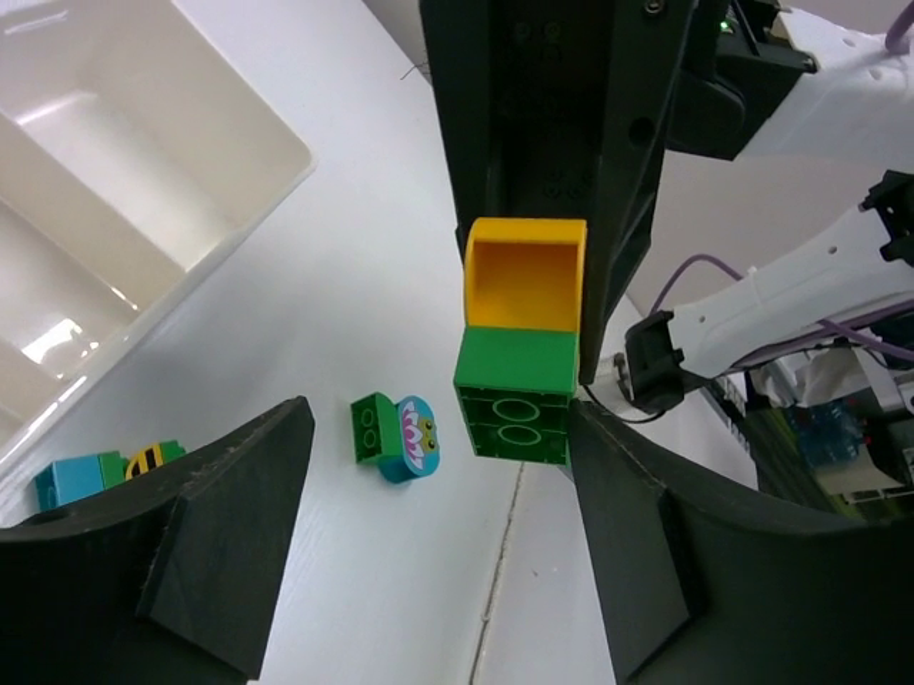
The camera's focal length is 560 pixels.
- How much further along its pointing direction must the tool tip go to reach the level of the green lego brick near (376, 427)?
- 13.7 cm
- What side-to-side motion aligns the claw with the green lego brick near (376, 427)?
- left: 5.5 cm
